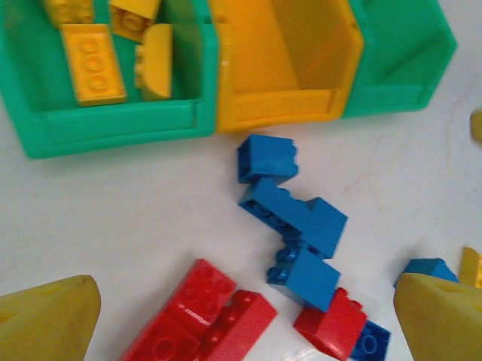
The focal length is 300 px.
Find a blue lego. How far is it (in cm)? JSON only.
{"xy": [265, 157], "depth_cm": 22.7}
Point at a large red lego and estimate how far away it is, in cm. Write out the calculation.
Position in the image: (334, 331)
Endpoints: (314, 345), (355, 301)
Span in pixels = √((355 − 314)² + (345 − 301)²) = 60 px
True span ≈ 4.5 cm
Distance from the camera = focal length × true span ÷ span in pixels = 300 × 4.5 ÷ 60 = 22.5 cm
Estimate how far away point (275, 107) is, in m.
0.231
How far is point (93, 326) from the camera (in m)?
0.092
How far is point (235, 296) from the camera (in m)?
0.214
